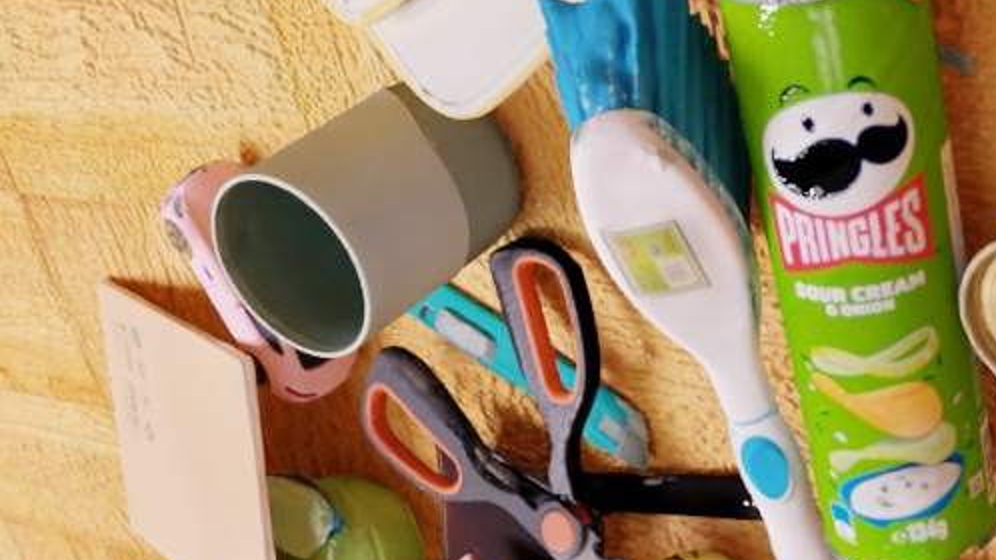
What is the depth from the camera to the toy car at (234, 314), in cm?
86.7
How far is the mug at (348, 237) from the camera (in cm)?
76.1
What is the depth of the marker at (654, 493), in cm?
81.7
